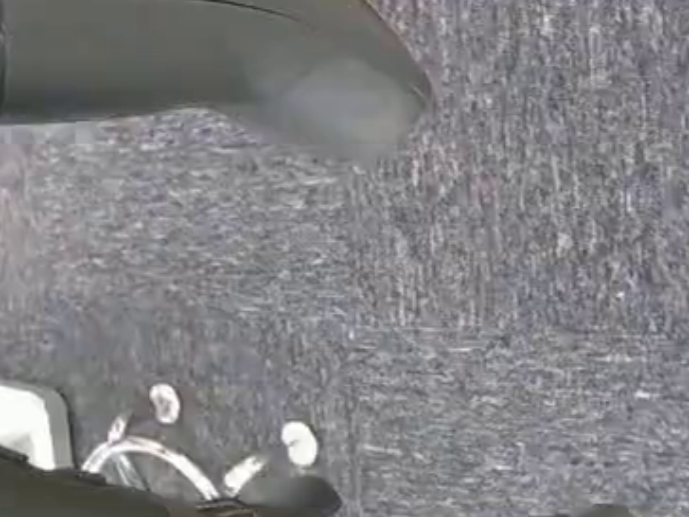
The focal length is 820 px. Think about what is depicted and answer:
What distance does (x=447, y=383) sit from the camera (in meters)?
0.755

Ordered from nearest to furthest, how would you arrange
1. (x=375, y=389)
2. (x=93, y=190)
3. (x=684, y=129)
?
(x=684, y=129)
(x=375, y=389)
(x=93, y=190)

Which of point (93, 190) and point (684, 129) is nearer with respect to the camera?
point (684, 129)

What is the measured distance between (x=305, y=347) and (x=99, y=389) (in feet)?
1.211

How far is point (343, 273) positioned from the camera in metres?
0.815

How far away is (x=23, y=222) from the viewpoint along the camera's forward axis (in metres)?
1.150

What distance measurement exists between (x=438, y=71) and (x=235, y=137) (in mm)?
255

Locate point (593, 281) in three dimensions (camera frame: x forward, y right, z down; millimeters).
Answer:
(654, 204, 19)

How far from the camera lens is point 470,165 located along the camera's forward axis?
0.711 m

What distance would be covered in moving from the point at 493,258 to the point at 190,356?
1.387 ft

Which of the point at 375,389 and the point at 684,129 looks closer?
the point at 684,129

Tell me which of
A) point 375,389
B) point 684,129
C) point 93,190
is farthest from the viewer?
point 93,190

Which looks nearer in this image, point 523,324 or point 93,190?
point 523,324

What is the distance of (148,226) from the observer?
3.237ft

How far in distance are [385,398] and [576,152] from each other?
0.307m

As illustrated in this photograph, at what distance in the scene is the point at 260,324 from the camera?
0.894 meters

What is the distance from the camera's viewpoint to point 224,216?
2.974 feet

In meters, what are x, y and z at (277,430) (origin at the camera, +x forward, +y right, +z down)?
(0.904, -0.073, 0.191)

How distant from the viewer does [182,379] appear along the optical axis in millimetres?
985

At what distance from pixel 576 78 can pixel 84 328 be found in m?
0.727

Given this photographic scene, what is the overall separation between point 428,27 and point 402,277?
223mm

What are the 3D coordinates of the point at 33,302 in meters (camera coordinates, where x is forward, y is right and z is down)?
(1.162, -0.422, 0.062)

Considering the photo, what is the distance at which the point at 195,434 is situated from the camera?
986mm
